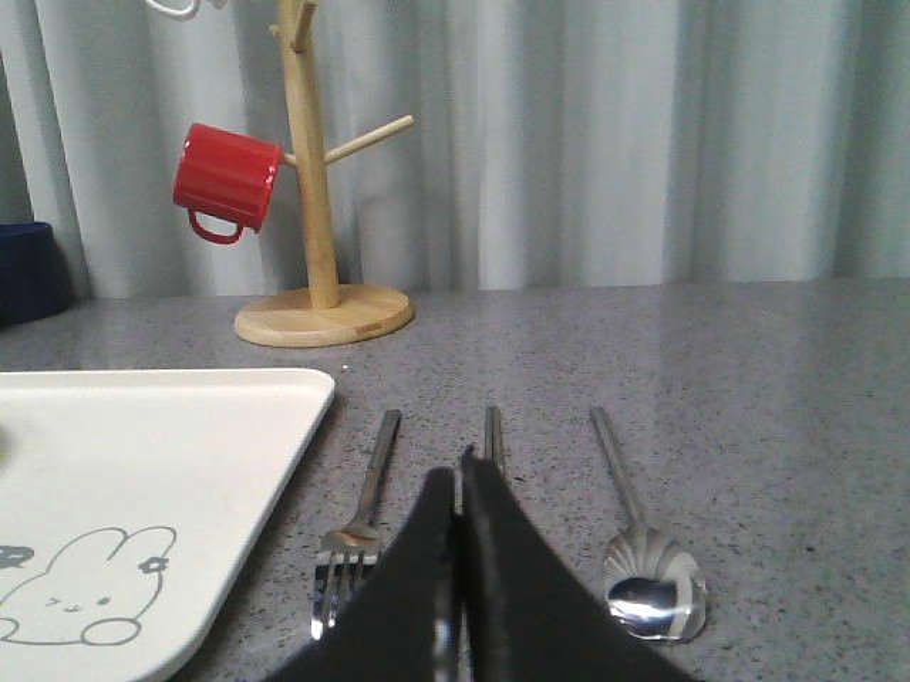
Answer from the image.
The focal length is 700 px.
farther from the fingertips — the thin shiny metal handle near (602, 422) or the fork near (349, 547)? The thin shiny metal handle.
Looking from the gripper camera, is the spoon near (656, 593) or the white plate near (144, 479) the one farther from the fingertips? The white plate.
